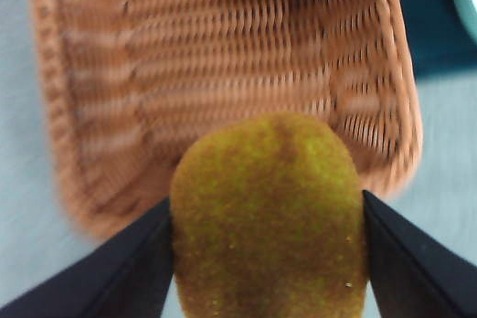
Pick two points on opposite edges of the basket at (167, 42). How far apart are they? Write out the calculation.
True span ≈ 19.8 cm
Edges: (39, 64), (400, 11)
Apparent span = √((400 - 39)² + (64 - 11)²) = 365 px
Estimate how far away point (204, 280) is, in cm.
10.3
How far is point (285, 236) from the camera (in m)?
0.101
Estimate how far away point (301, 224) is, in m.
0.101
